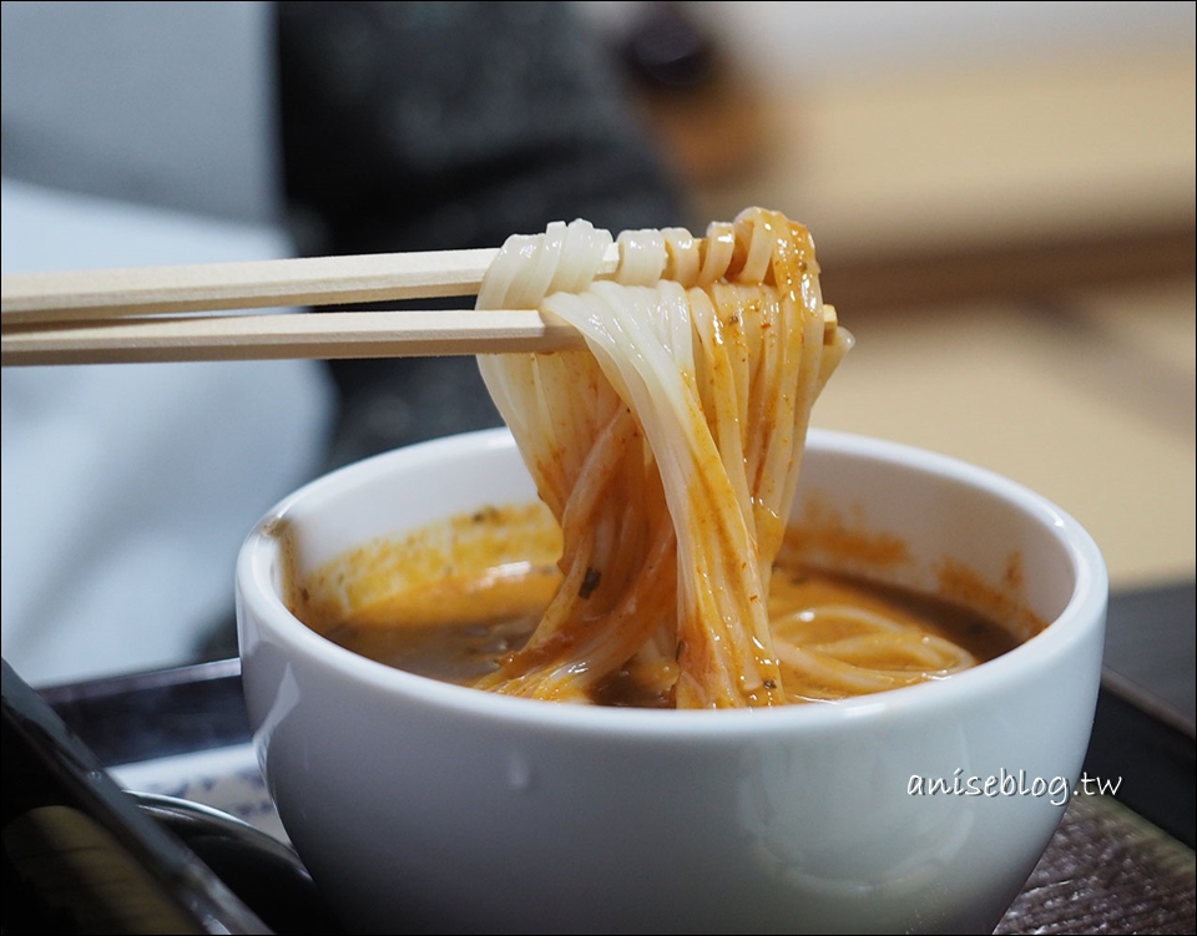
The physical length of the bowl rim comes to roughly 4.6 inches.
